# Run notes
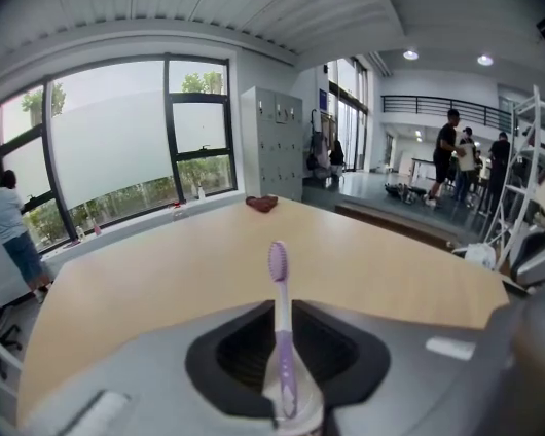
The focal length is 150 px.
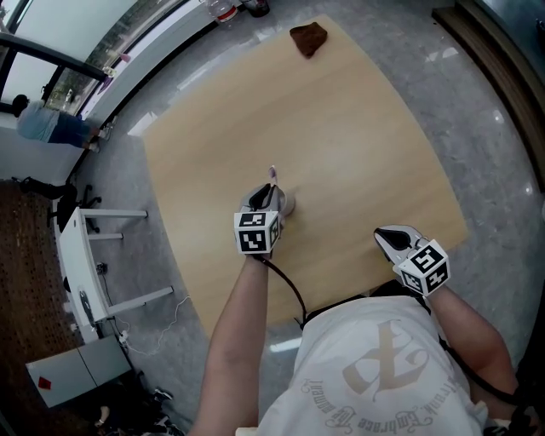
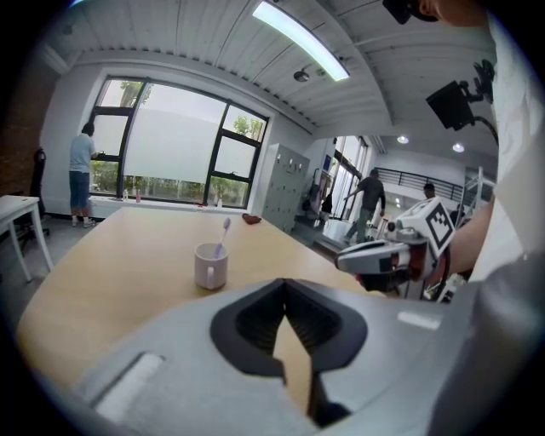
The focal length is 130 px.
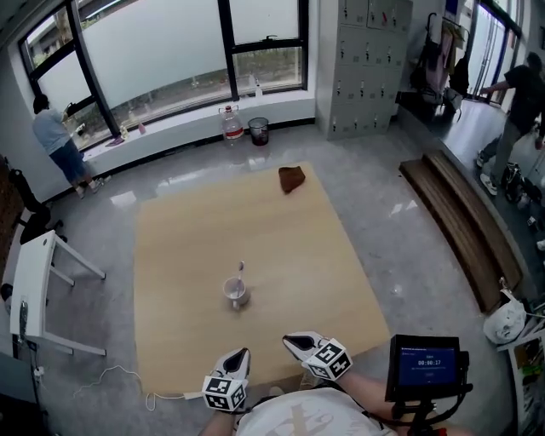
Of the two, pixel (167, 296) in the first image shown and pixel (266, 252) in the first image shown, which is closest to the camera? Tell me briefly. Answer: Pixel (167, 296) in the first image shown is closer.
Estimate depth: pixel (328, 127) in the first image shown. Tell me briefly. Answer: The depth is 260.0 centimetres.
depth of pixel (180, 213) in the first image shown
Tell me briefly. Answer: 169.3 centimetres.
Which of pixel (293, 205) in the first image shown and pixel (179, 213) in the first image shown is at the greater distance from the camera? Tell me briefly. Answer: Pixel (179, 213) in the first image shown is more distant.
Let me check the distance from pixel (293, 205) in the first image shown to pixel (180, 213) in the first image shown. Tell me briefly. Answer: approx 155.8 centimetres
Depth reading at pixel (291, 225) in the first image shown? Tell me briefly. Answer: The depth is 49.5 centimetres.
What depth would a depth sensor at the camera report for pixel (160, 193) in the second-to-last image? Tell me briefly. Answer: 180.1 centimetres.
